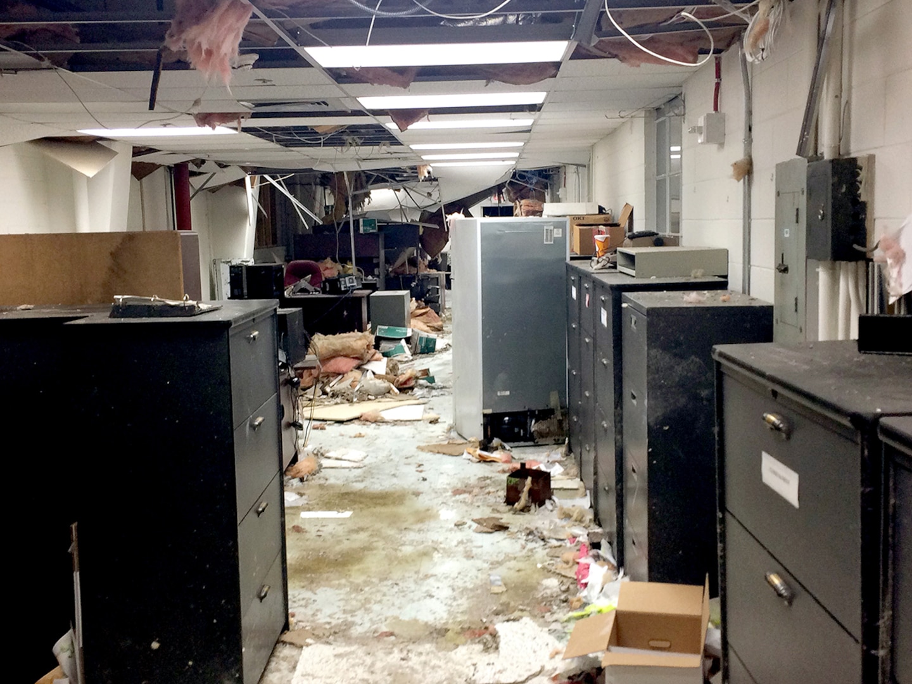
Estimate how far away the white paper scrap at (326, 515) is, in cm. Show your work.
Edges: (300, 514), (352, 514)
Actual size ~ 27.2 cm
Apparent size = 352 - 300 = 52 px
Focal length ~ 810 px
Distance = focal length * actual size / apparent size = 810 * 27.2 / 52 = 423.7 cm
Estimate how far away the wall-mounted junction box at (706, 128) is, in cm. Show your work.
Edges: (688, 129), (725, 129)
Actual size ~ 16.3 cm
Apparent size = 725 - 688 = 37 px
Distance = focal length * actual size / apparent size = 810 * 16.3 / 37 = 356.8 cm
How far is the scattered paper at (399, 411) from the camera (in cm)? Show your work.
Edges: (380, 413), (424, 411)
Actual size ~ 34.6 cm
Apparent size = sqrt((424 - 380)**2 + (413 - 411)**2) = 44 px
Distance = focal length * actual size / apparent size = 810 * 34.6 / 44 = 637.0 cm
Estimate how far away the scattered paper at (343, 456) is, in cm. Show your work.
Edges: (326, 453), (366, 458)
Actual size ~ 26.1 cm
Apparent size = sqrt((366 - 326)**2 + (458 - 453)**2) = 40 px
Distance = focal length * actual size / apparent size = 810 * 26.1 / 40 = 528.5 cm
